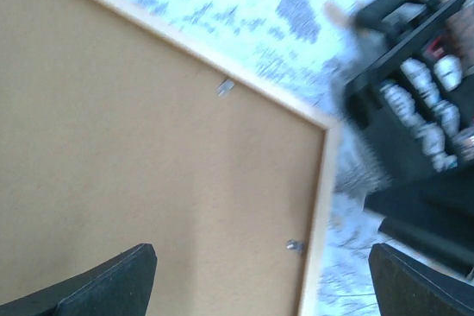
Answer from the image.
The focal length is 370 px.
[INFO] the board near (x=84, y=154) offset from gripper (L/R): 12.4 centimeters to the left
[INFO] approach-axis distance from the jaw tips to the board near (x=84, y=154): 10.3 centimeters
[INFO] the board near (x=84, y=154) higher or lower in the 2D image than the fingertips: higher
